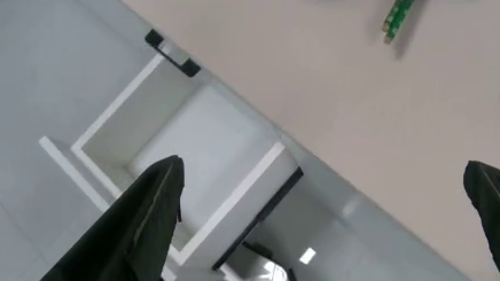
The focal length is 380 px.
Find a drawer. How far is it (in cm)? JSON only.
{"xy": [177, 115], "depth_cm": 85.4}
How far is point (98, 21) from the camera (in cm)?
142.7
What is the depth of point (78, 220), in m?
1.292
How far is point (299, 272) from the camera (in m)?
1.120
